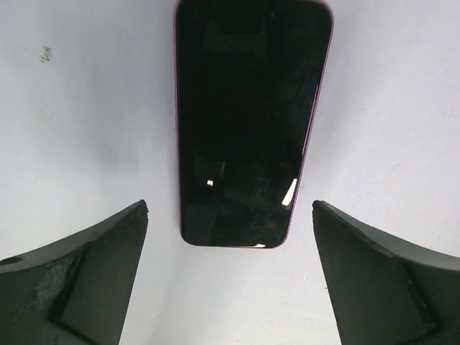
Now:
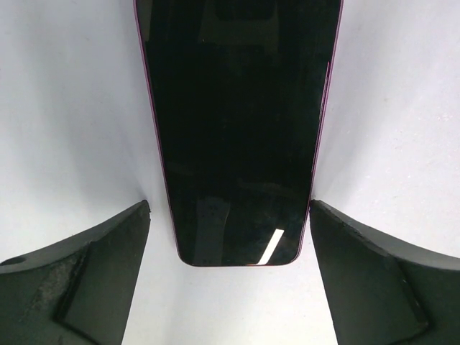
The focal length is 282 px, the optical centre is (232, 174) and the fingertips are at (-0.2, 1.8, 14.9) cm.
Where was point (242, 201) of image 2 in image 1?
[241, 186]
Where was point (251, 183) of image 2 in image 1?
[251, 170]
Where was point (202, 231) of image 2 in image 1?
[204, 210]
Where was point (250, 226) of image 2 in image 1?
[246, 209]
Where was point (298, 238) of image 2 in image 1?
[287, 224]
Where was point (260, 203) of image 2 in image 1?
[256, 188]
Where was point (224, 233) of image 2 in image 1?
[223, 214]
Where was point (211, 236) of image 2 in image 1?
[212, 216]
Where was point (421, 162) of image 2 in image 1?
[390, 164]
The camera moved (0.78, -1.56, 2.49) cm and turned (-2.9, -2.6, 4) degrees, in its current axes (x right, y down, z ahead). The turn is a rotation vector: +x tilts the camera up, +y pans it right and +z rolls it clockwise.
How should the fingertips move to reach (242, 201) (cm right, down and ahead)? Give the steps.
Same point in image 1: (241, 186)
Lens distortion: small
With the camera's turn undone = (241, 186) rotated by (2.9, 2.6, -4) degrees = (254, 171)
Disparity in y = 171 - 201 = -30 px
Pixels from centre = 171 - 174 = -3 px
Depth = (focal length * move down - pixels from centre * move ahead) / disparity = (282 * (-1.56) - (-3) * 2.49) / (-30) = (-439.92 - (-7.47)) / (-30) = -432.45 / (-30) = 14.4 cm
Right of the camera = (x - centre x) * depth / focal length = (242 - 232) * 14.4 / 282 = 0.5 cm
Down from the camera = (y - centre y) * depth / focal length = (201 - 174) * 14.4 / 282 = 1.4 cm
From the fingertips = (right, down, depth) - fingertips = (0.5, 1.4, 14.4) - (-0.2, 1.8, 14.9) = (0.7, -0.4, -0.5) cm
Between the fingers? yes
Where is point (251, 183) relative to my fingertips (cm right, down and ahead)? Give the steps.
Same point in image 1: (251, 170)
Lens distortion: small
With the camera's turn undone = (251, 170) rotated by (2.9, 2.6, -4) degrees = (263, 154)
Disparity in y = 154 - 183 = -29 px
Pixels from centre = 154 - 174 = -20 px
Depth = (focal length * move down - pixels from centre * move ahead) / disparity = (282 * (-1.56) - (-20) * 2.49) / (-29) = (-439.92 - (-49.8)) / (-29) = -390.12 / (-29) = 13.5 cm
Right of the camera = (x - centre x) * depth / focal length = (251 - 232) * 13.5 / 282 = 0.9 cm
Down from the camera = (y - centre y) * depth / focal length = (183 - 174) * 13.5 / 282 = 0.4 cm
From the fingertips = (right, down, depth) - fingertips = (0.9, 0.4, 13.5) - (-0.2, 1.8, 14.9) = (1.1, -1.4, -1.4) cm
Between the fingers? no
